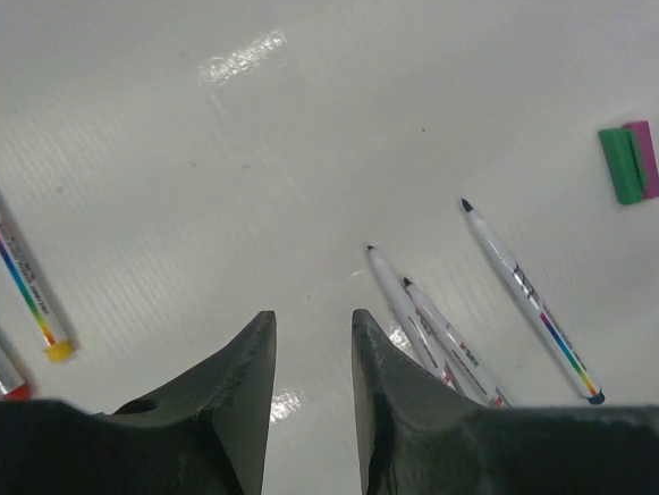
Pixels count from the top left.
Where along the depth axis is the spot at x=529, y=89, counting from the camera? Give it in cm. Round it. 22 cm.
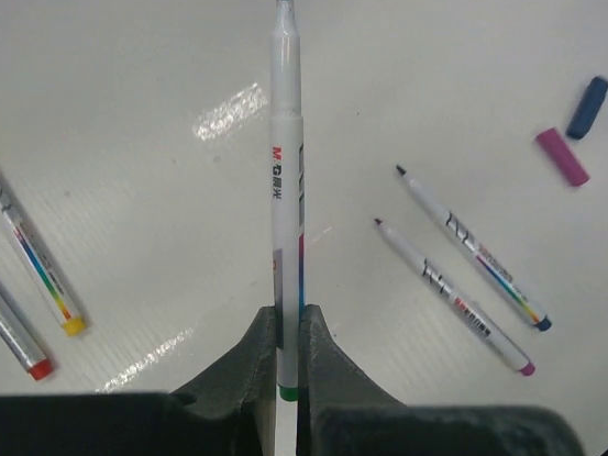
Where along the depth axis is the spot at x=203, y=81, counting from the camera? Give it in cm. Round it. 25 cm.
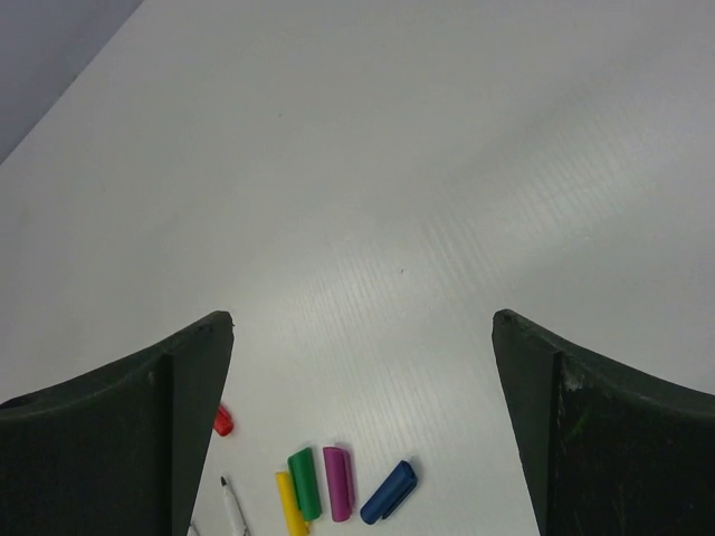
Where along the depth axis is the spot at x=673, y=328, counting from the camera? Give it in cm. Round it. 19 cm.
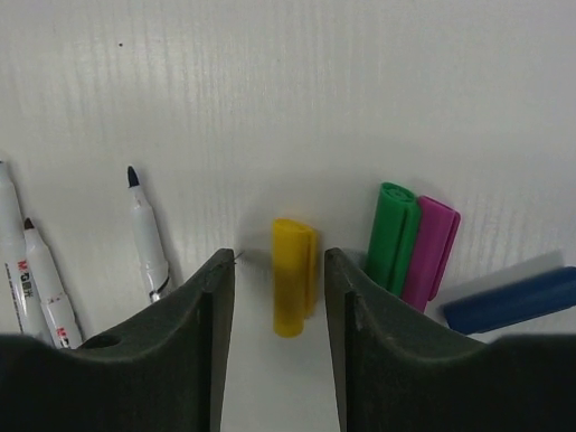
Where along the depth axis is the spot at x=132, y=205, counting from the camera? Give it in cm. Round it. 15 cm.
